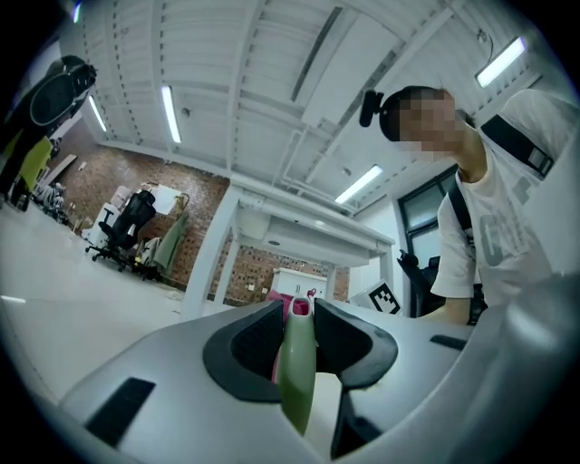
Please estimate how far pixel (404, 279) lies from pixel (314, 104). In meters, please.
around 3.032 meters
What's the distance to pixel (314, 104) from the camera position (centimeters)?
around 143.3 centimeters
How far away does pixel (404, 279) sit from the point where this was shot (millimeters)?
around 1902 millimeters
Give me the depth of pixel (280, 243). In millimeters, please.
around 552 millimeters
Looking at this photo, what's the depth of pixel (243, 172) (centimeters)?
around 316.5 centimeters
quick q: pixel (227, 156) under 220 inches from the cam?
yep
